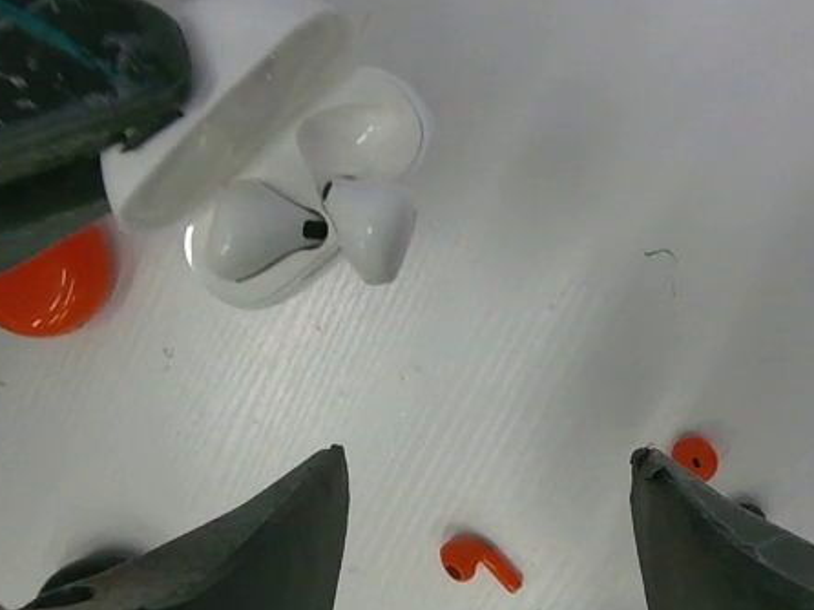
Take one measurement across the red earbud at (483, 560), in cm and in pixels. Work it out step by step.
Actual span ≈ 3.0 cm
Edge pixels: (441, 551), (520, 568)
Span in pixels = √((520 - 441)² + (568 - 551)²) = 81 px
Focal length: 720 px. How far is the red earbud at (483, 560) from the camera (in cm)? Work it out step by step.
Depth = focal length × actual span / span in pixels = 720 × 3.0 / 81 = 26.7 cm
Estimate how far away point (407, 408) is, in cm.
25.2
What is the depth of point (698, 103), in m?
0.227
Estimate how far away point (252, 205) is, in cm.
11.2
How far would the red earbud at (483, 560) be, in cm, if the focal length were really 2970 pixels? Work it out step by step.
Depth = focal length × actual span / span in pixels = 2970 × 3.0 / 81 = 110.0 cm
